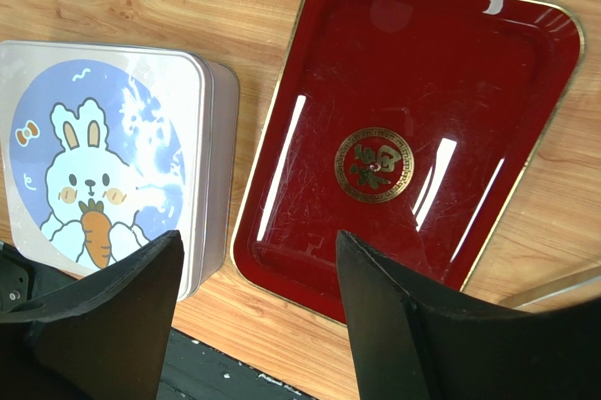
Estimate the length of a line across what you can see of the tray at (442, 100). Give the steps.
Real span ≈ 17.0 cm
Edge pixels: (270, 108), (516, 185)
Span in pixels = √((516 − 270)² + (185 − 108)²) = 258 px
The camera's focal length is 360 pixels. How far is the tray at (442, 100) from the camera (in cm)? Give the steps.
Distance = focal length × real span ÷ span in pixels = 360 × 17.0 ÷ 258 = 23.7 cm
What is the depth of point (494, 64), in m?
0.226
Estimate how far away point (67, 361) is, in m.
0.062
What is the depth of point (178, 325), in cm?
35.2
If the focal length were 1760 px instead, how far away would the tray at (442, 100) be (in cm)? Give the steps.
Distance = focal length × real span ÷ span in pixels = 1760 × 17.0 ÷ 258 = 116.0 cm
